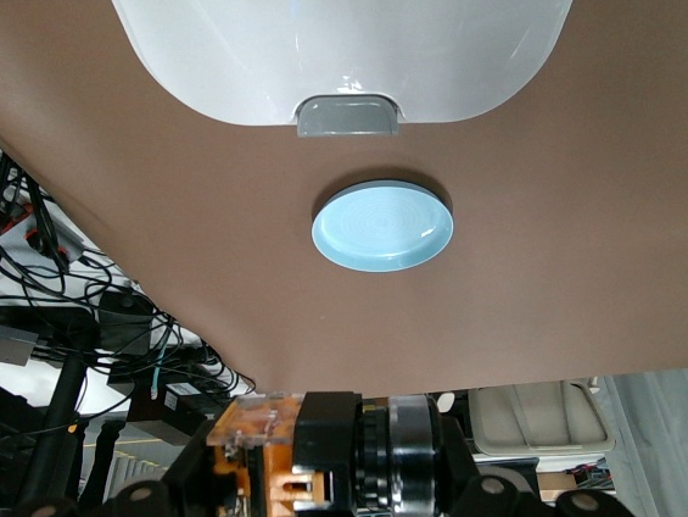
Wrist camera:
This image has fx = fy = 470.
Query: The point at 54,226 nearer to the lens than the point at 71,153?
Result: no
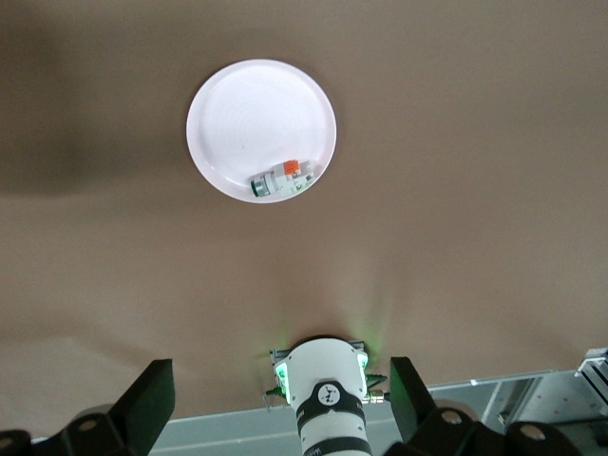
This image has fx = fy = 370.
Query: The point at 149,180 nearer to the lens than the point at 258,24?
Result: no
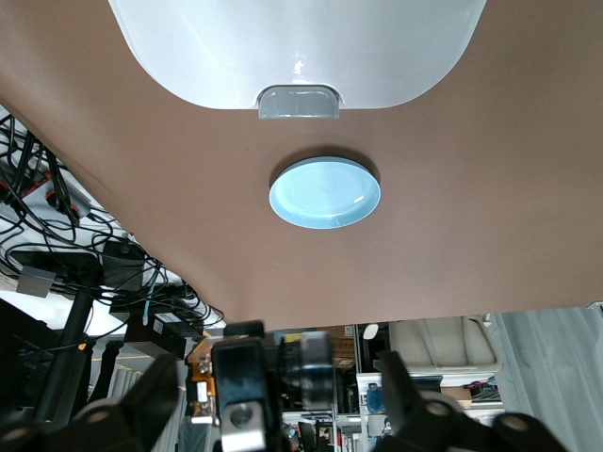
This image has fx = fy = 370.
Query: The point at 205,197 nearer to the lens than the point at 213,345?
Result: no
